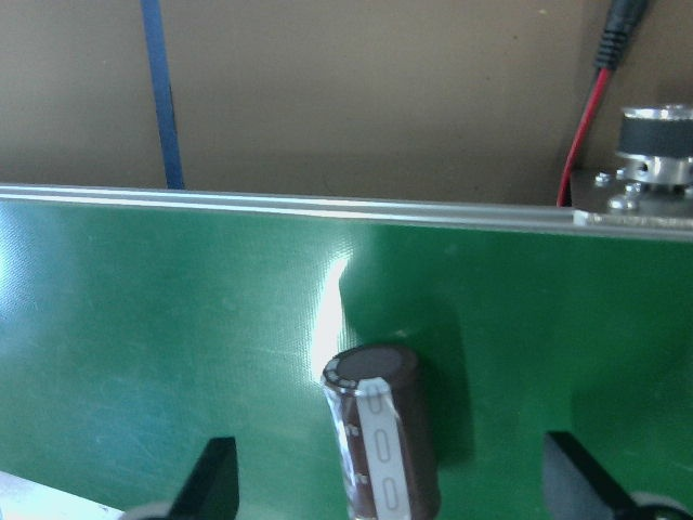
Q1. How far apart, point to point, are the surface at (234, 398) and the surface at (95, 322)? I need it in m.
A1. ~0.067 metres

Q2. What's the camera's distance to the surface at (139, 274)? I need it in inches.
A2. 7.4 inches.

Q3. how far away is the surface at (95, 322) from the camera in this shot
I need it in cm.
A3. The depth is 20.4 centimetres.

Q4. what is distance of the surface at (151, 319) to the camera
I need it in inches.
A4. 7.6 inches from the camera.

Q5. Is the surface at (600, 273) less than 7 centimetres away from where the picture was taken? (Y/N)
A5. N

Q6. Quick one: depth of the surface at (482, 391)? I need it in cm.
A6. Depth: 15.3 centimetres.

